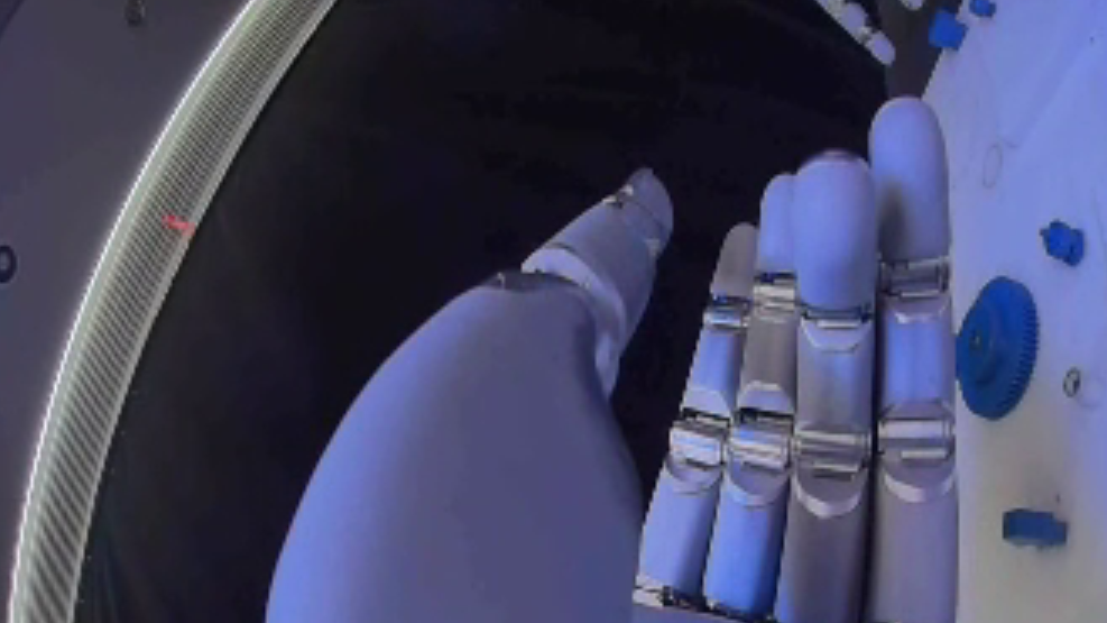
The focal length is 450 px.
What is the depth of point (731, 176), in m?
0.735
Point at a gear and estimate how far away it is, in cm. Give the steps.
Position in the image: (1001, 348)
Edges: (997, 277), (997, 419)
Size in the image = 419 - 277 = 142 px
Actual size: about 6.2 cm
Depth = focal length * actual size / size in the image = 450 * 6.2 / 142 = 19.6 cm
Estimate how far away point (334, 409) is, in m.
0.730
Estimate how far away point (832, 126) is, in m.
0.737
